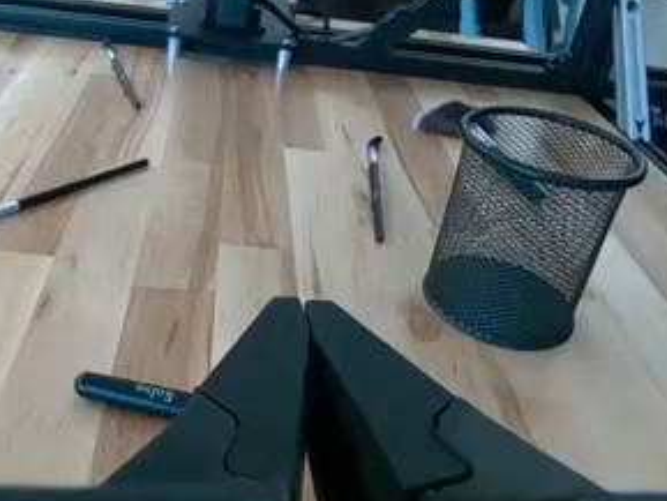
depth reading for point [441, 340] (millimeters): 392
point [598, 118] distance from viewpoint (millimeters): 741
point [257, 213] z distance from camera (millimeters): 469
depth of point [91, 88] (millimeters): 596
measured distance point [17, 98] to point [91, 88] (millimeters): 62
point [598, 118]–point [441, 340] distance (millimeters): 435
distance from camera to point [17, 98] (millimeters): 558
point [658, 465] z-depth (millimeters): 343
